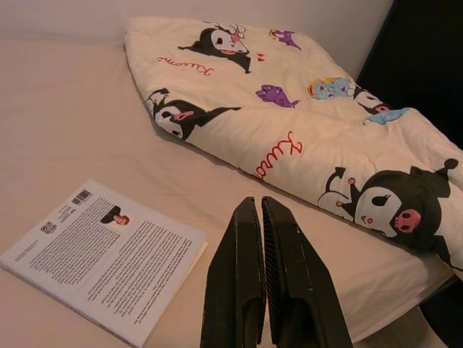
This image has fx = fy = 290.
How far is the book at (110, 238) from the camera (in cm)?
35.1
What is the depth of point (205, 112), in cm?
58.1
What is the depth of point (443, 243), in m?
0.450
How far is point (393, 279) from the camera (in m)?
0.460
